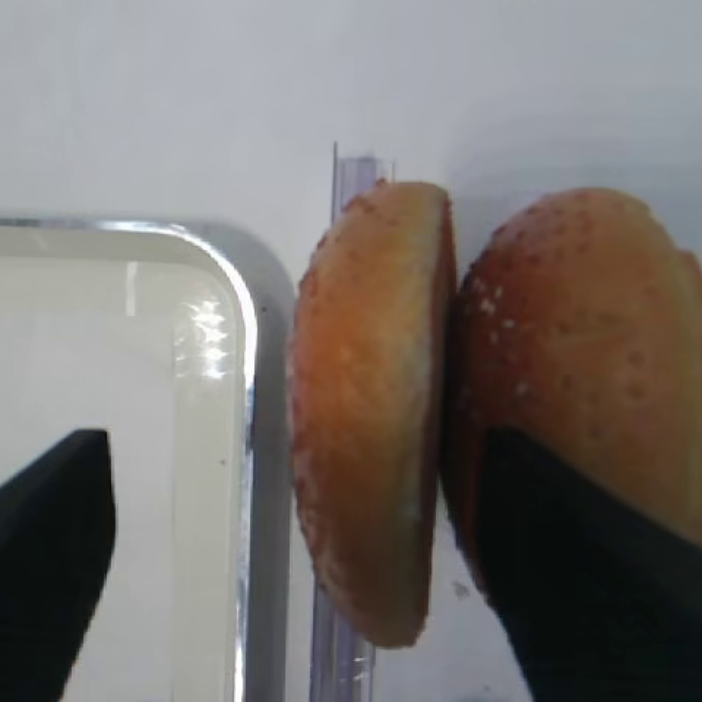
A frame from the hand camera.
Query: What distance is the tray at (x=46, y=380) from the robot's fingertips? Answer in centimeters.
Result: 13.1 centimeters away.
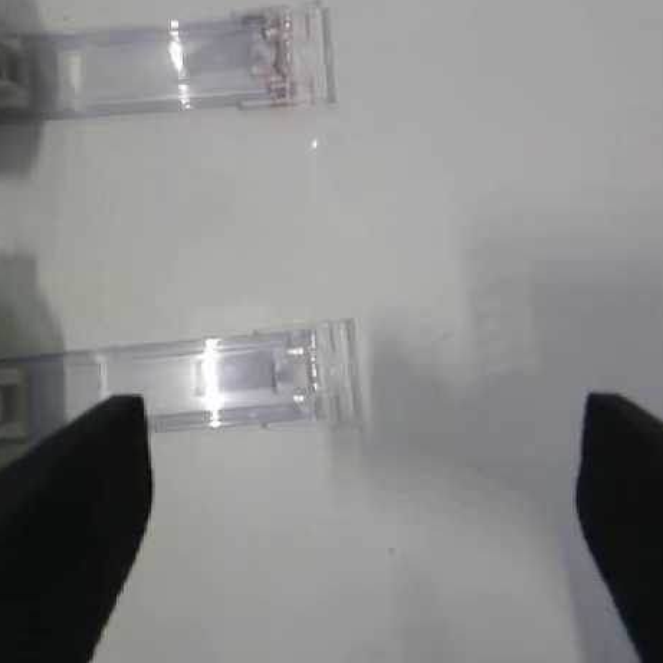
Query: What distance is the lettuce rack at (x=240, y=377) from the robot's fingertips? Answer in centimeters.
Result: 15.9 centimeters away.
